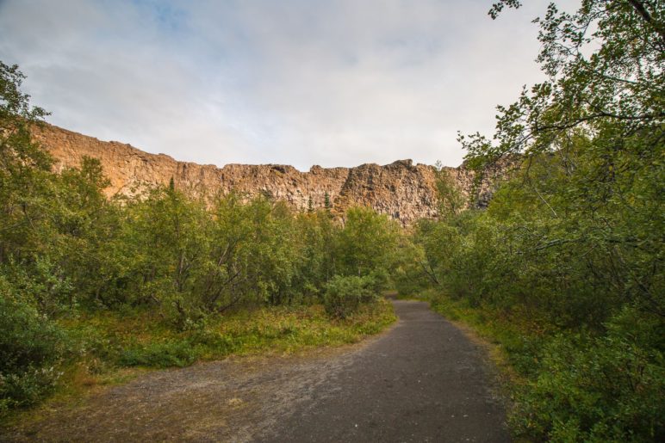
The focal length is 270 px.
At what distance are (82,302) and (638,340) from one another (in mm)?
22225

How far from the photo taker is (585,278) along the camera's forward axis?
7730 millimetres

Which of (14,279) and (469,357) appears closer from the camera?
(14,279)

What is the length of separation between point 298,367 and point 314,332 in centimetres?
336

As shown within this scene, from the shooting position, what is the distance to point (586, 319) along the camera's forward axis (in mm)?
8633

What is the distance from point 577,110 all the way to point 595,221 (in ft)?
7.41

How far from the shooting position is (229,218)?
14.4m

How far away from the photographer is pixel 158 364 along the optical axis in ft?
31.0

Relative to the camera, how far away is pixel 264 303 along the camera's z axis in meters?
19.2

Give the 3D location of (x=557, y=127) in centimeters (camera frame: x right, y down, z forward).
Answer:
(410, -171, 499)

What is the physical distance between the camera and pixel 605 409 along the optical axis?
394 centimetres

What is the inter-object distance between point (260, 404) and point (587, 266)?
9124mm

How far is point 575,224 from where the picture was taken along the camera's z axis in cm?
576

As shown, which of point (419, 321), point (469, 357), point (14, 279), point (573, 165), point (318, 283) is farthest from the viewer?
point (318, 283)

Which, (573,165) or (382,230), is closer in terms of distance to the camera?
(573,165)

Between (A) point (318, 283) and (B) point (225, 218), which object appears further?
(A) point (318, 283)

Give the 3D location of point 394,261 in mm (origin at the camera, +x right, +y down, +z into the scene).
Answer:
(5707, 3700, 25031)

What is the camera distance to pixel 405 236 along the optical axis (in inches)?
1615

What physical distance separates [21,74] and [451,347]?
1918 cm

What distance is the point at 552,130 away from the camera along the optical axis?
5.20 m

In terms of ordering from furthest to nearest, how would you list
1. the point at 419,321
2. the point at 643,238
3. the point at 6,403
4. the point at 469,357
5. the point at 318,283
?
1. the point at 318,283
2. the point at 419,321
3. the point at 469,357
4. the point at 6,403
5. the point at 643,238

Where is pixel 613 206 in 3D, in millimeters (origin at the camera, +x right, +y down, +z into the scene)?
(6763, -352, 6586)

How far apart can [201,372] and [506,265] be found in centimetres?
982
